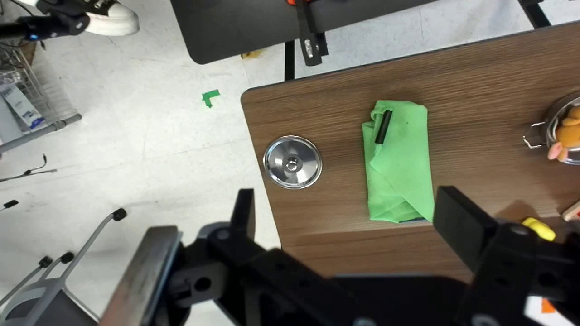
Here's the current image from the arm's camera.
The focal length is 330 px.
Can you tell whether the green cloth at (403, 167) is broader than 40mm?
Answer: Yep.
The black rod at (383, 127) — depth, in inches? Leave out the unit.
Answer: 19.4
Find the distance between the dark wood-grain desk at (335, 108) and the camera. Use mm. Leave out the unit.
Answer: 522
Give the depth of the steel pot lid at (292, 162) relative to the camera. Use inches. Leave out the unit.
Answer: 22.4
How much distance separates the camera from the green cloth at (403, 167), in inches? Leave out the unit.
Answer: 20.5
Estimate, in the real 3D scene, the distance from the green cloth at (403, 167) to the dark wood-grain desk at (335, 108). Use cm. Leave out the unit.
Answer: 14.2
